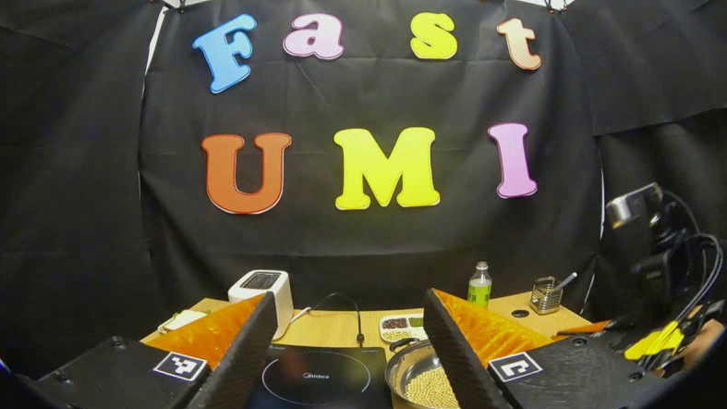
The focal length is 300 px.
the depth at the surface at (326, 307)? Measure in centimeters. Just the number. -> 96.5
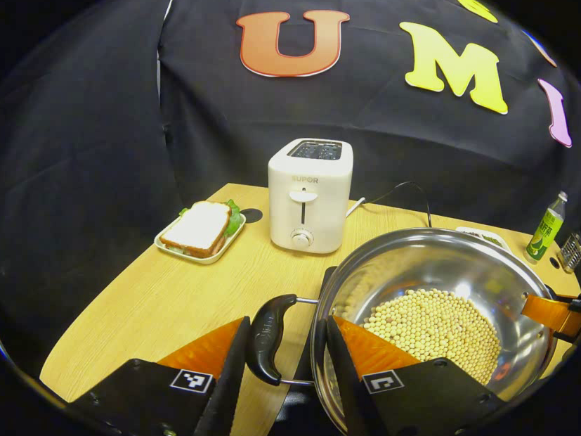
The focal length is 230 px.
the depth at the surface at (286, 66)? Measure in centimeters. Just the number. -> 45.7
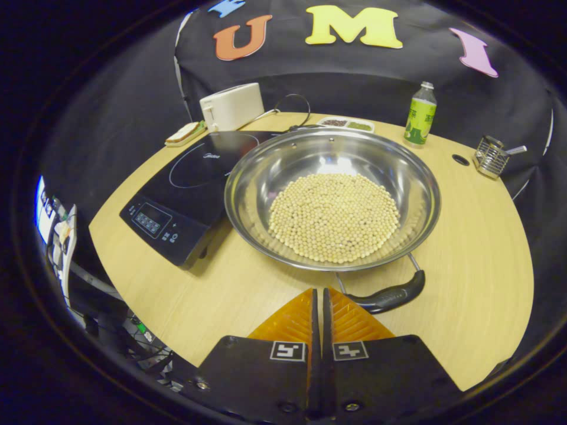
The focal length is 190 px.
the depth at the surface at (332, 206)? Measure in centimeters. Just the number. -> 26.1
